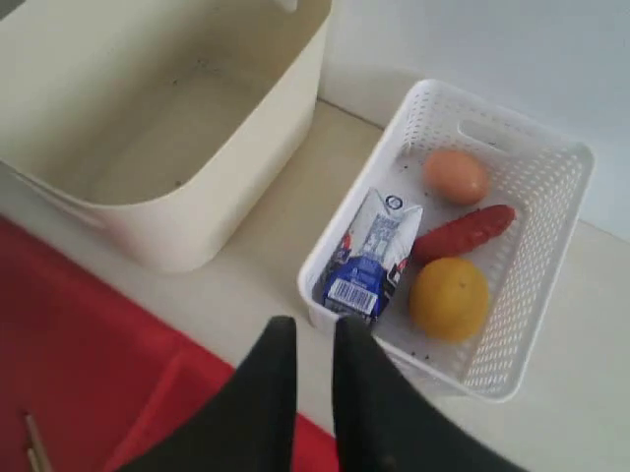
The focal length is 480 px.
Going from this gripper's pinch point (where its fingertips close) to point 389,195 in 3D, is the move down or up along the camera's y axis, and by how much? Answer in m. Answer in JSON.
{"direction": "up", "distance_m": 0.050}

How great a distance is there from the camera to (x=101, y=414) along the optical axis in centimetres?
34.6

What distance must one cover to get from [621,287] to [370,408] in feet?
1.356

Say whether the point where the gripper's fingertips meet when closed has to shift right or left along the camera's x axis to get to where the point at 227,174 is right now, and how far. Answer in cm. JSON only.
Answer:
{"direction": "left", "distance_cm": 5.7}

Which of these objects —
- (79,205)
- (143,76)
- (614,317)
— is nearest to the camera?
(79,205)

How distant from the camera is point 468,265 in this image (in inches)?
13.98

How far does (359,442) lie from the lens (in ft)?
0.253

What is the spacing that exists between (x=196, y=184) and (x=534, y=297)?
22.8 centimetres

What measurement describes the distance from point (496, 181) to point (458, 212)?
0.045 meters

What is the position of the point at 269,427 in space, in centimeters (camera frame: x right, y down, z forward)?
(-0.6, 3.1, 7.1)

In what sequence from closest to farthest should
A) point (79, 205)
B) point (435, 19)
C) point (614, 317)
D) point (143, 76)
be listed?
point (79, 205) < point (435, 19) < point (614, 317) < point (143, 76)

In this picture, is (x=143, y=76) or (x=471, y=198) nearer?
(x=471, y=198)

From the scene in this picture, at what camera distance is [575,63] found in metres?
0.318

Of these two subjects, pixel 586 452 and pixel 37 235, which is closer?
pixel 586 452

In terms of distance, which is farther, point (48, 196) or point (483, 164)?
point (483, 164)

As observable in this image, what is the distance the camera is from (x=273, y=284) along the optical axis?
39.8 cm

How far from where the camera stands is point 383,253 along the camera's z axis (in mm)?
356

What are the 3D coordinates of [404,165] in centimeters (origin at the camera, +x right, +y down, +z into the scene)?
(8.4, -4.7, 45.0)

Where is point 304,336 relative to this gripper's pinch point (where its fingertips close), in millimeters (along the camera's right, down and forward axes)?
(-8, 61, 260)

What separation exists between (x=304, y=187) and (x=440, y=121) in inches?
5.13

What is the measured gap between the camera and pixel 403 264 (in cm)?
36.5

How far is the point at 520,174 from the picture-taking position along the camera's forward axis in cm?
41.1

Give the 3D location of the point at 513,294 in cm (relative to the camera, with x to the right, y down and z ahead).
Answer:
(14.9, 5.9, 36.5)

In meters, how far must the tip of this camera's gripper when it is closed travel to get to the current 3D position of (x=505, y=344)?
0.248

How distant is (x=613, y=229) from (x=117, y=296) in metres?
0.415

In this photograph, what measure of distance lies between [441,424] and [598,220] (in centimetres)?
41.7

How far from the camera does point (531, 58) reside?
33.1cm
